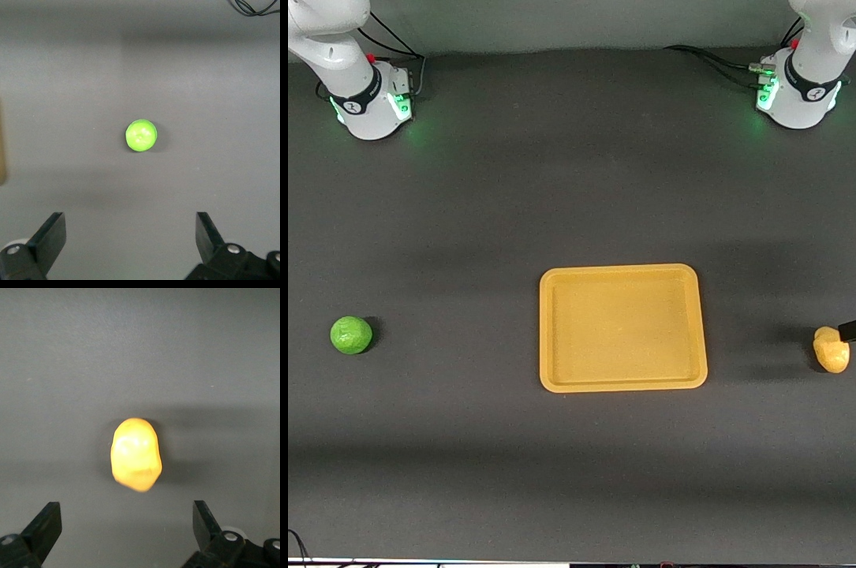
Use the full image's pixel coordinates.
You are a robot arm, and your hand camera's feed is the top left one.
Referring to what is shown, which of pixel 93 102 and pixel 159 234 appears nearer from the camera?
pixel 93 102

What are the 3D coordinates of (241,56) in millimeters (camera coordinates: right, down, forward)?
(248, -204, 549)

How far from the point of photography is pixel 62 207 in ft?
2.076

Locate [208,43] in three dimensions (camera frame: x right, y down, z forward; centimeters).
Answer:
(16.6, -23.6, 54.9)

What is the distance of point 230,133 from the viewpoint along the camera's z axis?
577 mm

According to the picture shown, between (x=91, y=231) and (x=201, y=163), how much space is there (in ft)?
1.189

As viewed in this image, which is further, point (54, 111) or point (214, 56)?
point (54, 111)

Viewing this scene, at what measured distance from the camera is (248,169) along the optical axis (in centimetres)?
58.8

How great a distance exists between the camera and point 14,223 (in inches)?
25.55

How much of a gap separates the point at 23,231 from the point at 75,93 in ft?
1.403

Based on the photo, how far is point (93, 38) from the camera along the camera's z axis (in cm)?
56.2

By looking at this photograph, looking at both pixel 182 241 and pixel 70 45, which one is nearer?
pixel 70 45

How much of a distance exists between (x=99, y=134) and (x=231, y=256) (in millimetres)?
524

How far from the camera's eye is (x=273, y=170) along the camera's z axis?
1.917ft

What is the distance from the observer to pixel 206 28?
54.4 centimetres

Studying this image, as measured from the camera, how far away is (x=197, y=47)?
21.72 inches

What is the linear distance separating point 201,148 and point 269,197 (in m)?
0.228
